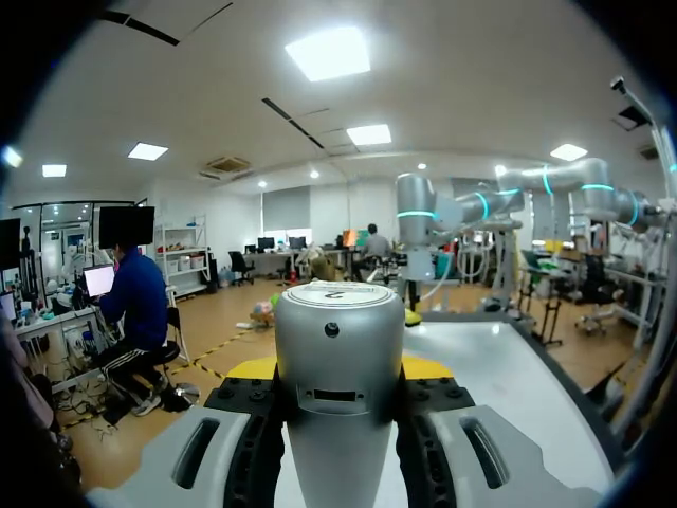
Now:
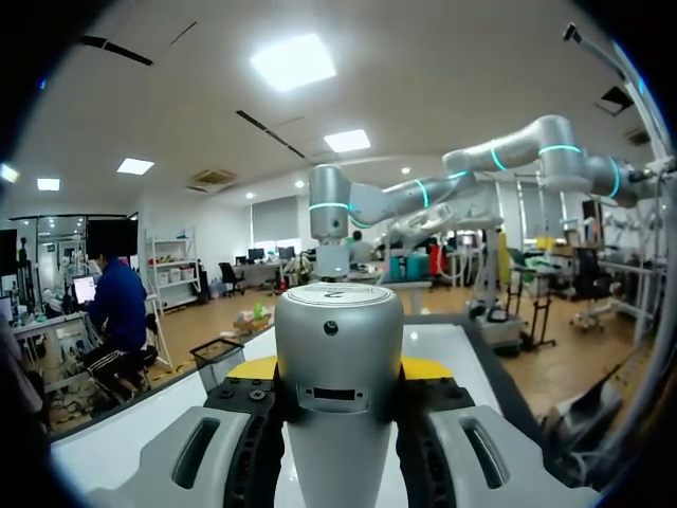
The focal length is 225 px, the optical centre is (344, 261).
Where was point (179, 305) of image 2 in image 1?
[188, 294]
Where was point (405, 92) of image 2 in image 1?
[434, 92]
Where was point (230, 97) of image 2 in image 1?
[257, 85]
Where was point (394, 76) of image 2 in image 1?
[425, 77]
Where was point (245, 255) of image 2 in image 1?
[255, 244]
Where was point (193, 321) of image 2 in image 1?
[201, 310]
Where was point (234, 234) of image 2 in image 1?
[244, 222]
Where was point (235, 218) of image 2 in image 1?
[245, 206]
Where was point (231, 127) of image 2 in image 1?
[253, 115]
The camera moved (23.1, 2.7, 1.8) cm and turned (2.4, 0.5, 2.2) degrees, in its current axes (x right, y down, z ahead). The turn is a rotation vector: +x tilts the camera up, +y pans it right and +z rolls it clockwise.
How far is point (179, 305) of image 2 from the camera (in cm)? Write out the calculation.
In image 1: (188, 294)
Lens distortion: too large to triangulate
Depth by eye ~ 381.1 cm
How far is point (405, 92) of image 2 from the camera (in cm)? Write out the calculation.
In image 1: (434, 92)
Lens distortion: too large to triangulate
Depth by eye ~ 184.8 cm
